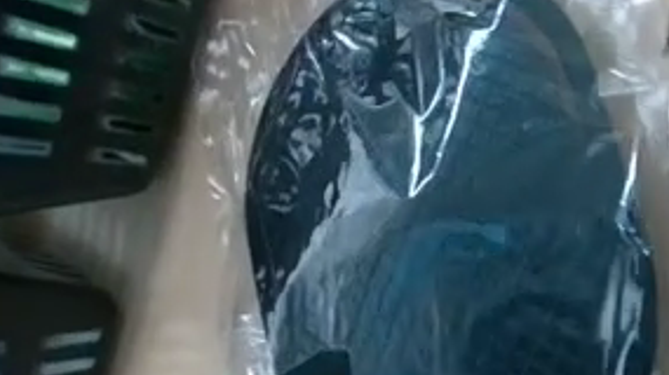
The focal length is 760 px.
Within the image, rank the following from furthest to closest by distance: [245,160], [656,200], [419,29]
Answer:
[245,160] → [419,29] → [656,200]

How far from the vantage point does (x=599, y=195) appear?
0.326 feet

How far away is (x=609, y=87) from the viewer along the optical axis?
0.331 ft

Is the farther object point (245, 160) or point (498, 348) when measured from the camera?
point (245, 160)

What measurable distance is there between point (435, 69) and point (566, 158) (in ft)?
0.08

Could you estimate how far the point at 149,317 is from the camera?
17.1cm

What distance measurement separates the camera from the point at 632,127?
0.10m

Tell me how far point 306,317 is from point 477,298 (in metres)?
0.03

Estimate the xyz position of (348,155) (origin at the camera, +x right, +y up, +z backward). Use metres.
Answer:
(0.003, 0.005, -0.123)

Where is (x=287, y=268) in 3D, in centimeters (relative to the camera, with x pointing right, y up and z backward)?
(-0.7, -1.4, -12.9)

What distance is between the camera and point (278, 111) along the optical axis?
13.3cm

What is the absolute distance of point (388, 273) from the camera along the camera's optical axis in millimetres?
116

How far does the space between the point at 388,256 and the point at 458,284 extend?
1.2 cm

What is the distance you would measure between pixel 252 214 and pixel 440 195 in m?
0.04

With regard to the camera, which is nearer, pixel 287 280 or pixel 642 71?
pixel 642 71

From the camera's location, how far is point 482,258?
0.11 metres

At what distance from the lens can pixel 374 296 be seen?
11.7 centimetres

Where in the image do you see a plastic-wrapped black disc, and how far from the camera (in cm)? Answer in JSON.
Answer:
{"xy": [447, 289], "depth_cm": 11.1}
